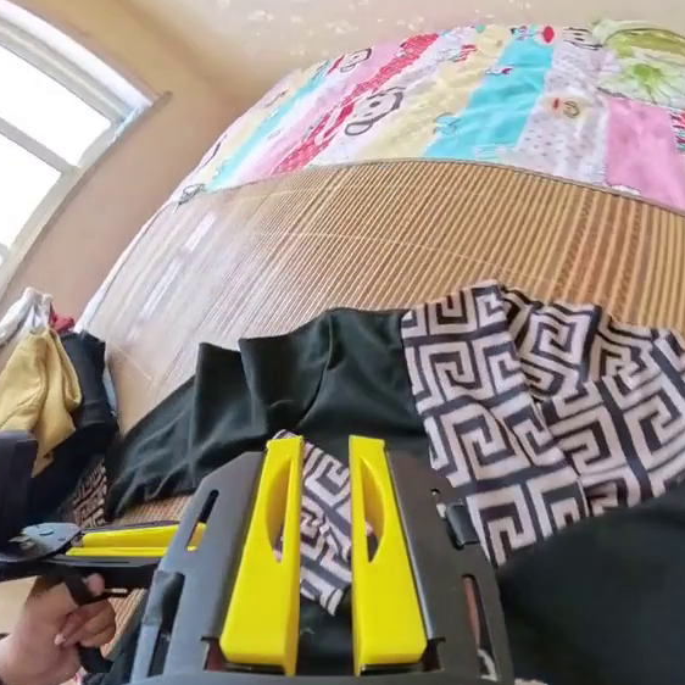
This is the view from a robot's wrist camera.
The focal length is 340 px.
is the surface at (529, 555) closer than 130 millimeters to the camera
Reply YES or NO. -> NO
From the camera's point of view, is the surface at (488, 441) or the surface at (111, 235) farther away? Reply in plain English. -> Depth comparison of the surface at (111, 235) and the surface at (488, 441): the farther is the surface at (111, 235).
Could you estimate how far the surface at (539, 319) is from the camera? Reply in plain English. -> The z-distance from the camera to the surface at (539, 319) is 258 millimeters.
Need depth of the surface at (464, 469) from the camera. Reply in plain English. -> The range from the camera to the surface at (464, 469) is 215 millimeters.
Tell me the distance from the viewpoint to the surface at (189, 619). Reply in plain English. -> Measured from the camera, the surface at (189, 619) is 47 millimeters away.
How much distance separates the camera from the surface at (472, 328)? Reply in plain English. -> From the viewpoint of this photo, the surface at (472, 328) is 280 millimeters away.
